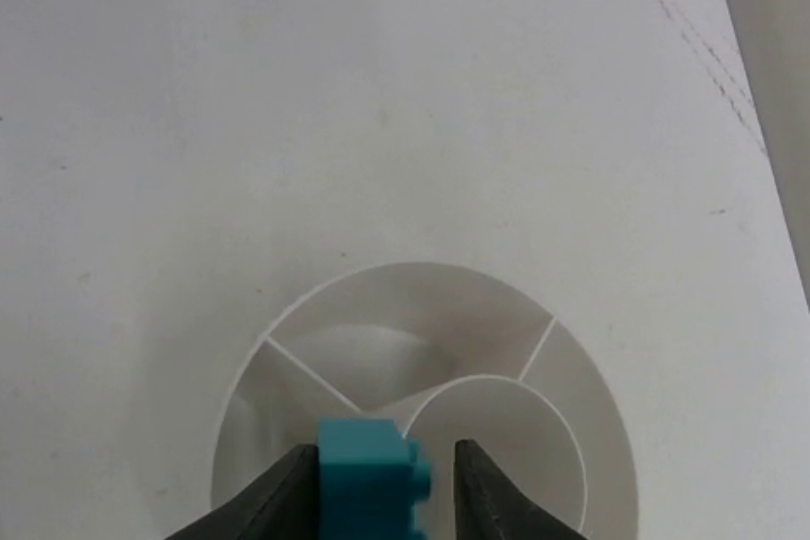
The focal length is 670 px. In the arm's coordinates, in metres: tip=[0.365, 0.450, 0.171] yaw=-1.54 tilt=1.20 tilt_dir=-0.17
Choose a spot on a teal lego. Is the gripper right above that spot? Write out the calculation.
Teal lego: pixel (376, 472)
Going straight down, the gripper lands at: (387, 458)
Offset right in the image ~ -0.009 m
Offset up in the image ~ -0.006 m
Image right, in the arm's axes = (cos(yaw), sin(yaw)) = (cos(-1.54), sin(-1.54)) = (0.031, -1.000)
Image up, in the arm's axes = (-sin(yaw), cos(yaw)) = (1.000, 0.031)
Move = offset right * image right + offset up * image up = -0.009 * (0.031, -1.000) + (-0.006) * (1.000, 0.031) = (-0.006, 0.009) m
Target = tip + move = (0.365, 0.450) + (-0.006, 0.009) = (0.359, 0.459) m
Length of the move = sqrt((-0.006)**2 + 0.009**2) = 0.011 m
Lined up (within 0.02 m)? 0.011 < 0.02, so yes
